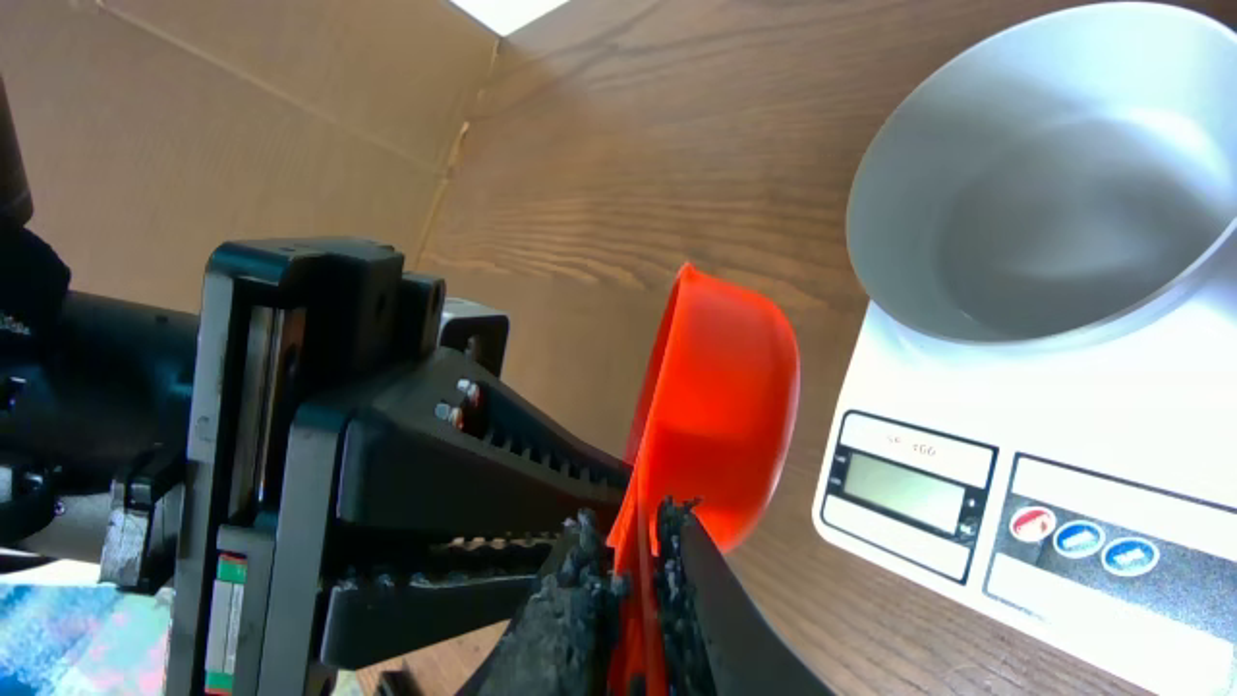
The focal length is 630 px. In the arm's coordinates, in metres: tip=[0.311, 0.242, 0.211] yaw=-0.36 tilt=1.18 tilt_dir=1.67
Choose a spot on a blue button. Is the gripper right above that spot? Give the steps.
Blue button: pixel (1131, 553)
Going straight down, the gripper lands at: (1066, 664)
Offset right in the image ≈ 0.035 m
Offset up in the image ≈ 0.030 m
Image right, in the arm's axes = (cos(yaw), sin(yaw)) = (cos(-0.36), sin(-0.36)) = (0.936, -0.352)
Image up, in the arm's axes = (-sin(yaw), cos(yaw)) = (0.352, 0.936)
Move = offset right × image right + offset up × image up = 0.035 × (0.936, -0.352) + 0.030 × (0.352, 0.936) = (0.043, 0.016) m
New position = tip + move = (0.311, 0.242) + (0.043, 0.016) = (0.354, 0.258) m
Distance to move = √(0.043² + 0.016²) = 0.046 m
Lined up (within 0.02 m)? 0.046 ≥ 0.02, so no
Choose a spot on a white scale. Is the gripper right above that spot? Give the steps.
White scale: pixel (1029, 484)
Going straight down, the gripper lands at: (1066, 664)
Offset right in the image ≈ 0.014 m, after correcting for the viewing angle (in raw pixels, the point is left of the landing spot)
Offset up in the image ≈ 0.057 m
Image right, in the arm's axes = (cos(yaw), sin(yaw)) = (cos(-0.36), sin(-0.36)) = (0.936, -0.352)
Image up, in the arm's axes = (-sin(yaw), cos(yaw)) = (0.352, 0.936)
Move = offset right × image right + offset up × image up = 0.014 × (0.936, -0.352) + 0.057 × (0.352, 0.936) = (0.033, 0.048) m
New position = tip + move = (0.311, 0.242) + (0.033, 0.048) = (0.344, 0.290) m
Distance to move = √(0.033² + 0.048²) = 0.058 m
Lined up (within 0.02 m)? 0.058 ≥ 0.02, so no
